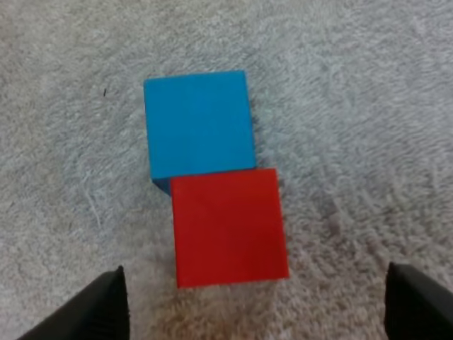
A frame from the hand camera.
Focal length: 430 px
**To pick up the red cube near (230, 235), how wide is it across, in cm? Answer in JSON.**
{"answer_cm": 3.8}

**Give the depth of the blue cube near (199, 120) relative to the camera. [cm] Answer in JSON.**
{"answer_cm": 16.2}

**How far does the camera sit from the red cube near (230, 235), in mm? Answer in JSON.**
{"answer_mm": 150}

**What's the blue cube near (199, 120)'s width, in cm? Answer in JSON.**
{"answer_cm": 3.9}

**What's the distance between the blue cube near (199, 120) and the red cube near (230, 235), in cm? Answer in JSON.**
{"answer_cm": 4.5}

